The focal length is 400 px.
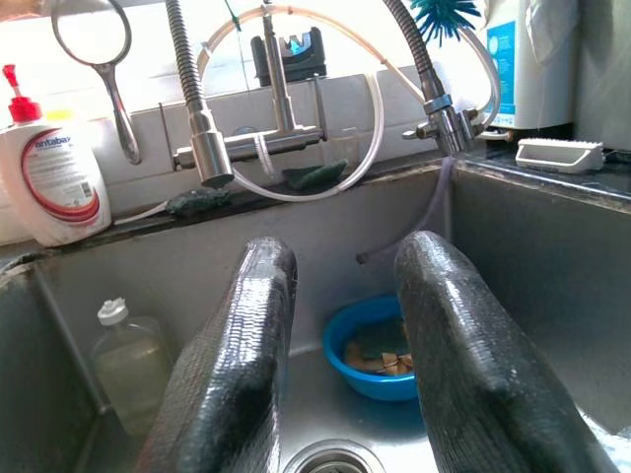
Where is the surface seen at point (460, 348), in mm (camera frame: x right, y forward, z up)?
(23, 62, -18)

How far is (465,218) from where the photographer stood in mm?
501

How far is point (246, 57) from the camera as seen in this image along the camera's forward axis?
0.511 metres

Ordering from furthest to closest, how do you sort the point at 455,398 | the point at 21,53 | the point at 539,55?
the point at 21,53 → the point at 539,55 → the point at 455,398

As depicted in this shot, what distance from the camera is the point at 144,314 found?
1.596 ft

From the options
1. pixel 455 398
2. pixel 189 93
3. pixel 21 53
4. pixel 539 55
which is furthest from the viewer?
pixel 21 53

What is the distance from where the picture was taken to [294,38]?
0.499 meters

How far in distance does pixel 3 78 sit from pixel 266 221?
13.02 inches

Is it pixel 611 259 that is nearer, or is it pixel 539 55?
pixel 611 259

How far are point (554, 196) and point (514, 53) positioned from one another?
192 mm

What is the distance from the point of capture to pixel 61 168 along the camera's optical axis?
1.418 ft

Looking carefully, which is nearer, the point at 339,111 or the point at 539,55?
the point at 539,55

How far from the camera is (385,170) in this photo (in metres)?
0.520

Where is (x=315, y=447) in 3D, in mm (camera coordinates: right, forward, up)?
(0, 411, -224)

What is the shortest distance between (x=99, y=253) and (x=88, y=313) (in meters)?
0.078

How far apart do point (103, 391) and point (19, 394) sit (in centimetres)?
12.9

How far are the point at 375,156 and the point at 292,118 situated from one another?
4.64 inches

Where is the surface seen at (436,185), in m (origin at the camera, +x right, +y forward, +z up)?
(0.161, 0.525, 0.065)

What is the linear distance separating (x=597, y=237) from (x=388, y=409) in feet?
0.890

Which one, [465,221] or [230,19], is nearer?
[230,19]

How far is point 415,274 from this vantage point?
0.273ft

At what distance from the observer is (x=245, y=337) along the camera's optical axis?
61 millimetres

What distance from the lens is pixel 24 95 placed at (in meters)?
0.425
